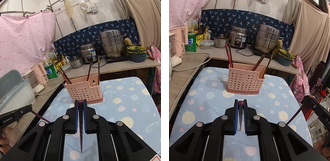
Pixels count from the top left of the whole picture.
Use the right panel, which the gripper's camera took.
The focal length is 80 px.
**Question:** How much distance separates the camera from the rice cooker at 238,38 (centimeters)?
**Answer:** ~82.9 centimeters

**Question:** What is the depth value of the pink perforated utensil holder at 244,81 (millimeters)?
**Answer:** ~393 millimeters

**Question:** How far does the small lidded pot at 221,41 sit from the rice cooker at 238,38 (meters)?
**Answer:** ~0.199 meters

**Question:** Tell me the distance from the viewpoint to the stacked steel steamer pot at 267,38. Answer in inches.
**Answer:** ~30.9 inches

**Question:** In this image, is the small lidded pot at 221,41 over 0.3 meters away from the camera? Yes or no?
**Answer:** yes

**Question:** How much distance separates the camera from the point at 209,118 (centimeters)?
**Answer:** ~27.9 centimeters

